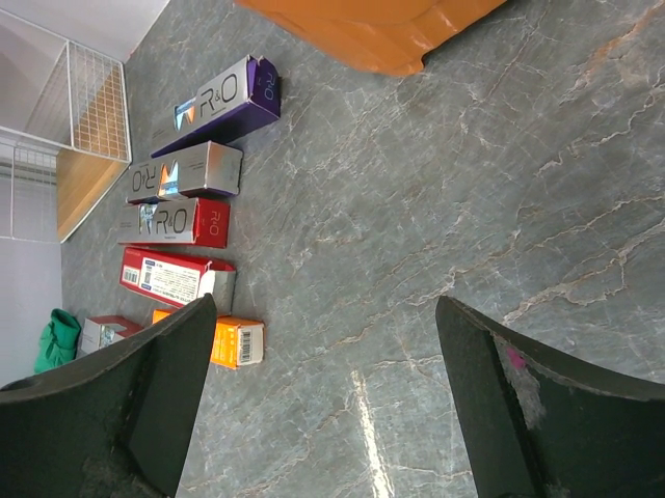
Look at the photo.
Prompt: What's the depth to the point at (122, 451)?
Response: 8.3 centimeters

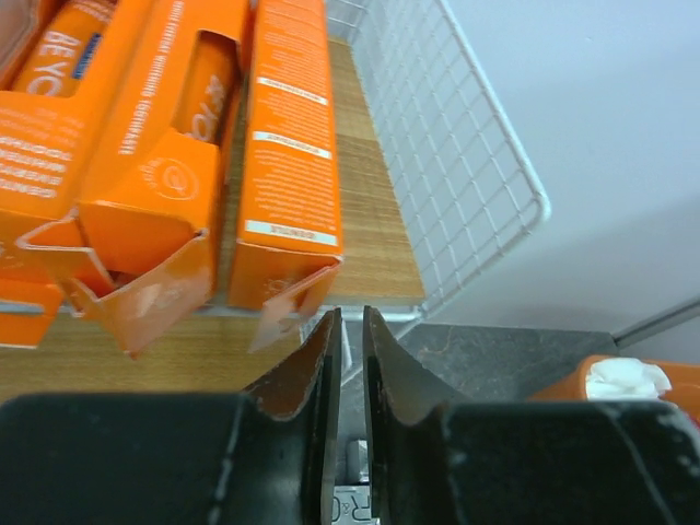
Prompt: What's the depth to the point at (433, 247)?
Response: 18.8 centimeters

